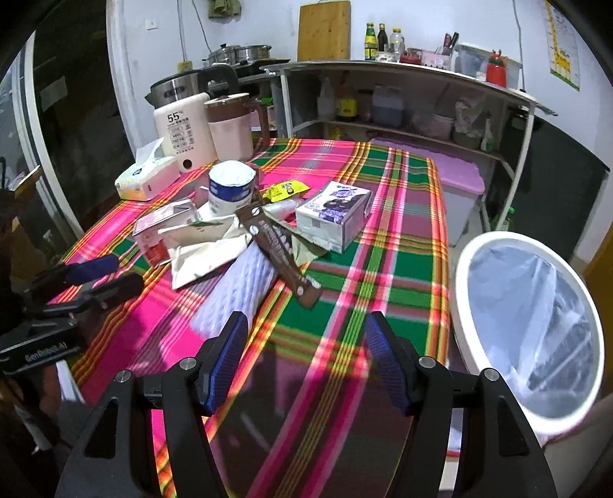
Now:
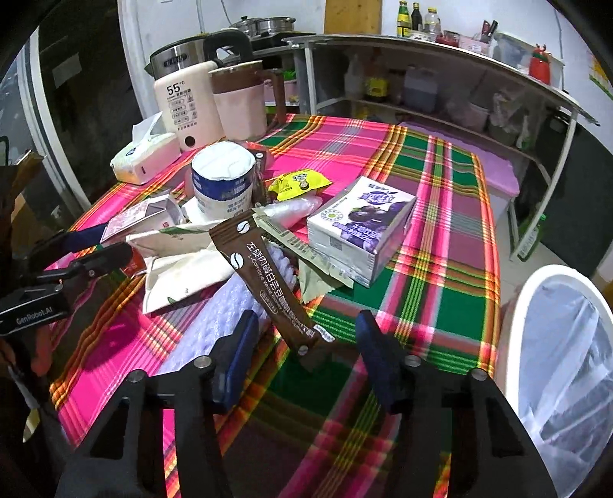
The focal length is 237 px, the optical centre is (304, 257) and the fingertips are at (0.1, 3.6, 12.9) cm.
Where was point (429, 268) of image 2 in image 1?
[386, 240]
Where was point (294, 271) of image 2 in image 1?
[289, 246]
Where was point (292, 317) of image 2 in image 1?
[291, 269]
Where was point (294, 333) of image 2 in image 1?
[293, 277]
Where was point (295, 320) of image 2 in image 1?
[293, 271]
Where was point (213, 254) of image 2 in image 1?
[228, 240]
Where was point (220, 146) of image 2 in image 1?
[227, 163]
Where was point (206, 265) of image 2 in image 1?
[223, 247]
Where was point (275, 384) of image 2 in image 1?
[281, 319]
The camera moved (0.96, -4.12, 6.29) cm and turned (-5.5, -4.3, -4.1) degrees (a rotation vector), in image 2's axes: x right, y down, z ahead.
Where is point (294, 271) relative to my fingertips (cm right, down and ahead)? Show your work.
Match in image 1: (289, 246)
Lens distortion: small
Without the rotation = (289, 246) rotated by (5.5, 4.3, 4.1) degrees = (308, 223)
Shift in y = 223 − 271 = -48 px
Pixels from centre = 223 − 257 = -34 px
Depth = (focal length × move down − pixels from centre × move ahead) / shift = (237 × (-4.12) − (-34) × 6.29) / (-48) = (-976.44 − (-213.86)) / (-48) = -762.58 / (-48) = 15.9 cm
Right of the camera = (x − centre x) × depth / focal length = (294 − 304) × 15.9 / 237 = -0.7 cm
Down from the camera = (y − centre y) × depth / focal length = (271 − 257) × 15.9 / 237 = 0.9 cm
Offset = (right, down, depth) − fingertips = (-0.7, 0.9, 15.9) − (0.1, 3.6, 12.9) = (-0.8, -2.7, 3.0) cm
Between the fingers? no
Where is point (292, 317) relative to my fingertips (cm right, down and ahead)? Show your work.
Match in image 1: (291, 269)
Lens distortion: small
Without the rotation = (291, 269) rotated by (5.5, 4.3, 4.1) degrees = (309, 246)
Shift in y = 246 − 317 = -71 px
Pixels from centre = 246 − 257 = -11 px
Depth = (focal length × move down − pixels from centre × move ahead) / shift = (237 × (-4.12) − (-11) × 6.29) / (-71) = (-976.44 − (-69.19)) / (-71) = -907.25 / (-71) = 12.8 cm
Right of the camera = (x − centre x) × depth / focal length = (292 − 304) × 12.8 / 237 = -0.6 cm
Down from the camera = (y − centre y) × depth / focal length = (317 − 257) × 12.8 / 237 = 3.2 cm
Offset = (right, down, depth) − fingertips = (-0.6, 3.2, 12.8) − (0.1, 3.6, 12.9) = (-0.7, -0.4, -0.1) cm
Between the fingers? yes
